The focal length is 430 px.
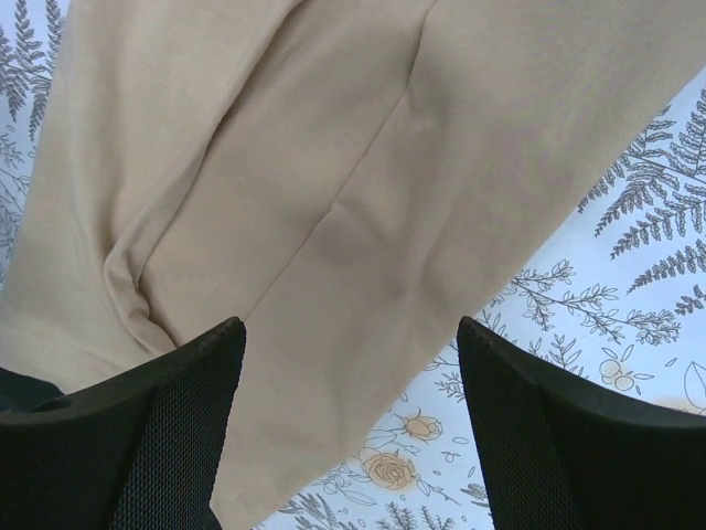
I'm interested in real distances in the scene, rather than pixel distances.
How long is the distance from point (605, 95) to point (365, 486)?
238mm

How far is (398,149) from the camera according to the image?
188mm

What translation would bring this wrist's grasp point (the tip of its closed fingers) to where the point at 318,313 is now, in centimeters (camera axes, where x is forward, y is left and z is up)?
(7.7, 1.7, -0.3)

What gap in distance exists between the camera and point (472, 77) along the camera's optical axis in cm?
17.4

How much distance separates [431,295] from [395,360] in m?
0.042

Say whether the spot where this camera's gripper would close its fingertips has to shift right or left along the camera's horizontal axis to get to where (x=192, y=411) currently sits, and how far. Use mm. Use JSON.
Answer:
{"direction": "left", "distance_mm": 36}

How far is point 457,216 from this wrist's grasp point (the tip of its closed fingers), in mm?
78

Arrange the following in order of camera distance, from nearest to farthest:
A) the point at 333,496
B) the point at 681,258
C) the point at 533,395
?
the point at 533,395 < the point at 681,258 < the point at 333,496

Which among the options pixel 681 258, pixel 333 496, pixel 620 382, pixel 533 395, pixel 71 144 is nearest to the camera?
pixel 533 395

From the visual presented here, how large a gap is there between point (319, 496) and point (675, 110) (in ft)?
0.894

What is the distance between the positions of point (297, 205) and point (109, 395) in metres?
0.140

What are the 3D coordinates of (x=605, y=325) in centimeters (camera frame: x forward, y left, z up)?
(19.7, -11.5, -2.5)

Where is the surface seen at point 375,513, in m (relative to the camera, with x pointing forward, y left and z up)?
(0.267, -0.014, -0.151)

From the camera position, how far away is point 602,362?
20.3cm

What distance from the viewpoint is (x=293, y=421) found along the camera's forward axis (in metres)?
0.253

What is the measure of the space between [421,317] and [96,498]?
6.53 inches

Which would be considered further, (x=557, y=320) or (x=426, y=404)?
(x=426, y=404)

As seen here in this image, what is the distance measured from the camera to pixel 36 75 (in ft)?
0.711

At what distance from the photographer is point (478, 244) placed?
0.196 metres

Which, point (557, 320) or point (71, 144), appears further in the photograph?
point (71, 144)

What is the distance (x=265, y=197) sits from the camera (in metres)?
0.210

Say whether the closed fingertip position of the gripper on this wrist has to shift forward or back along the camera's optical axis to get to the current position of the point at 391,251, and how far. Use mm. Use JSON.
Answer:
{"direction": "forward", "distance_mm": 56}

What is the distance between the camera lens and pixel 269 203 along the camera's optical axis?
211 mm

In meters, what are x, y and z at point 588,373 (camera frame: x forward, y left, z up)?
(0.206, -0.113, -0.050)

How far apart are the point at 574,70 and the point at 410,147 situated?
0.069 metres

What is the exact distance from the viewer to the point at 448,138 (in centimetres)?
18.3

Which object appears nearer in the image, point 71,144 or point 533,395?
point 533,395
